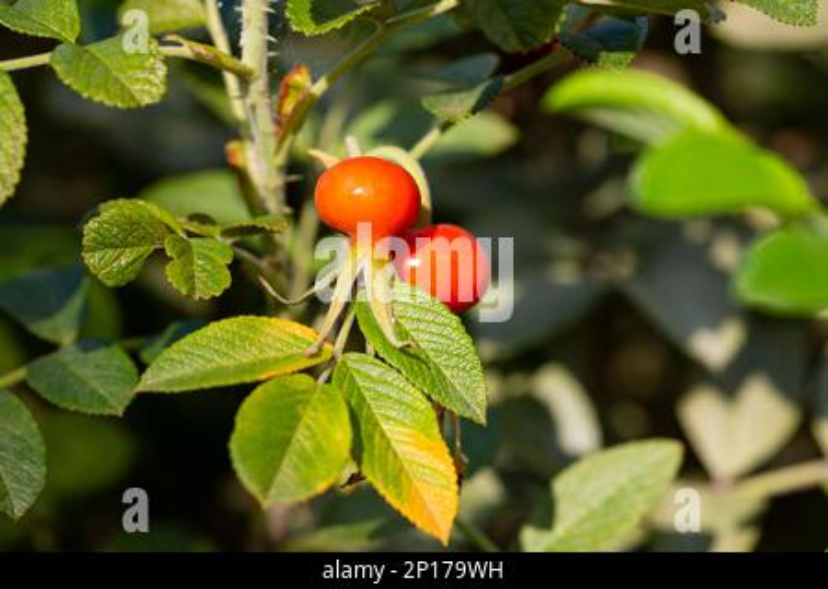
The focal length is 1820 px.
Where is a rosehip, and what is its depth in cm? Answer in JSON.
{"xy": [446, 265], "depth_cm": 22.6}
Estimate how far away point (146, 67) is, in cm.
21.9
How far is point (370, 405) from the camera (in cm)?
21.1
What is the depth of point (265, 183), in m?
0.249
